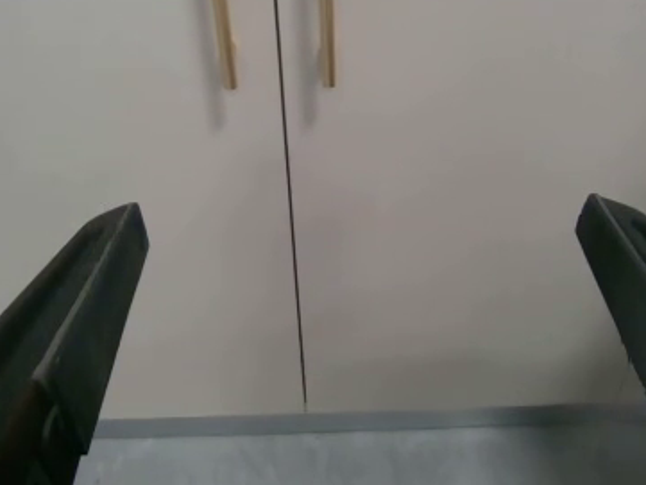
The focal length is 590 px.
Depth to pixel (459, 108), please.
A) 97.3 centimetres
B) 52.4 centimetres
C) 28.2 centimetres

B

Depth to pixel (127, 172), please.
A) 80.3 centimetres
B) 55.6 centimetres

B

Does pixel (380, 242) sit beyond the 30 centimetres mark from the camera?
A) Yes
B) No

A

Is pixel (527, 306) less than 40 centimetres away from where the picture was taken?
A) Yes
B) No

B

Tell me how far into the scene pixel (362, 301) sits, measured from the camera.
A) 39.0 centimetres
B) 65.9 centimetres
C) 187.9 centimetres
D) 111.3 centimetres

B

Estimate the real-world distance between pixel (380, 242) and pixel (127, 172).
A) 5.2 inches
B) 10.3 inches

B

